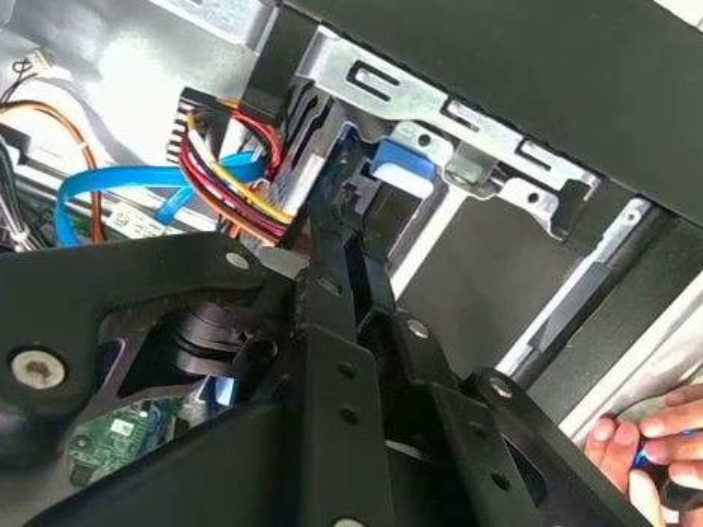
lens-to-spot at pixel 12,459 distance	6.4 centimetres
the spot at pixel 311,358 depth (from camera)	8.9 centimetres
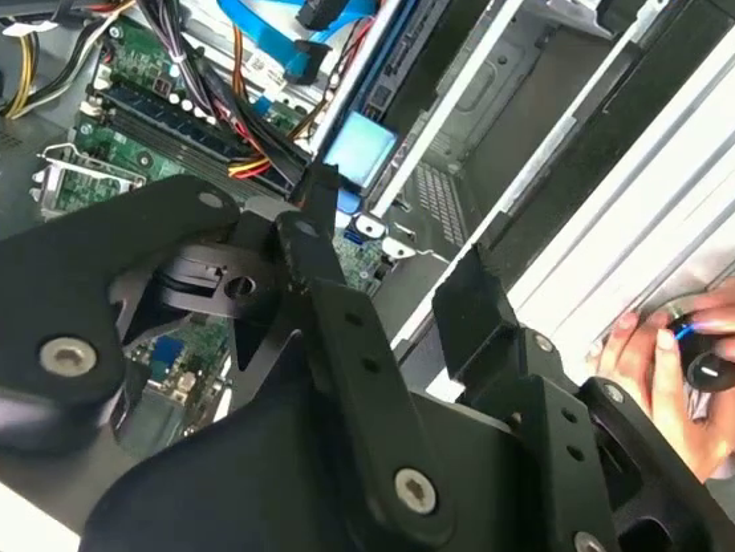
lens-to-spot at pixel 226,222 distance	10.0 centimetres
the spot at pixel 668,35 depth (from camera)	17.5 centimetres
